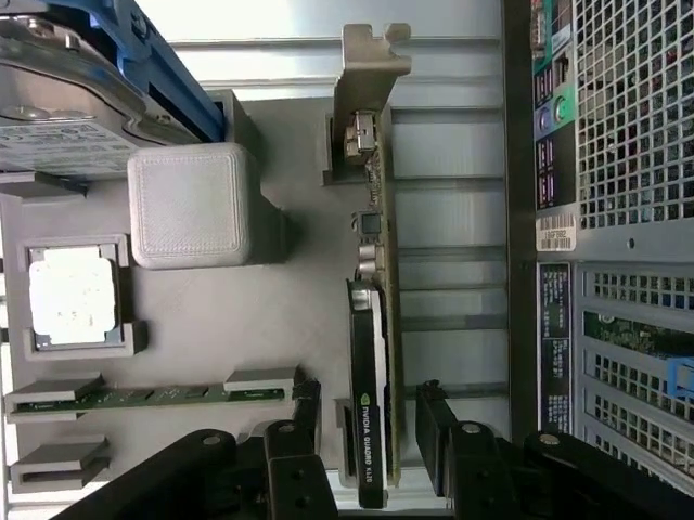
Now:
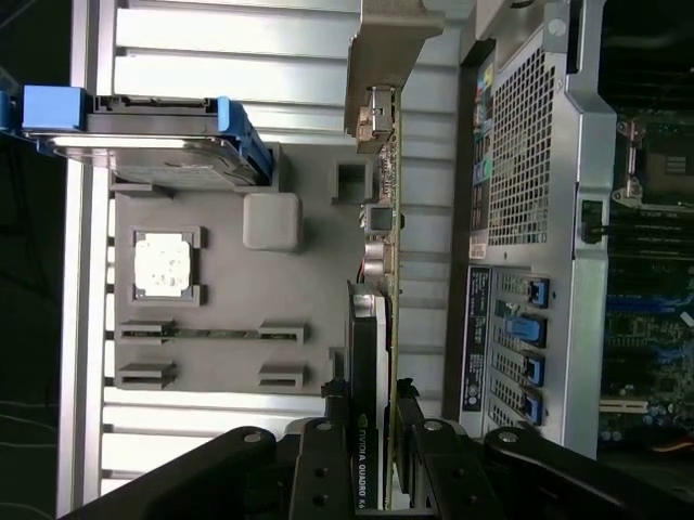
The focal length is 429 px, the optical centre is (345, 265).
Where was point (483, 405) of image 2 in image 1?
hidden
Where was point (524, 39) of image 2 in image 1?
out of view
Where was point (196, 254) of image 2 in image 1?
[125, 275]
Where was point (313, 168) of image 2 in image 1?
[294, 132]
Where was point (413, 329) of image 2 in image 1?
[457, 361]
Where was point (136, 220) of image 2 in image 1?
[30, 232]
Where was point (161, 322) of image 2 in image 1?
[79, 382]
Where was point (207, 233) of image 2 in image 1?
hidden
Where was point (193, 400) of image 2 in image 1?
hidden
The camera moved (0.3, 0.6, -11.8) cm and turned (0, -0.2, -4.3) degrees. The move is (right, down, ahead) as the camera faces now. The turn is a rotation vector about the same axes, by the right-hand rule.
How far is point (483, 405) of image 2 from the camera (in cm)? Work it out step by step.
Same point in image 1: hidden, so can't triangulate
Estimated depth ≈ 34.7 cm
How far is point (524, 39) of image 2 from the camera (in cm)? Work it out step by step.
Same point in image 1: out of view, so can't triangulate
Estimated depth ≈ 28.2 cm
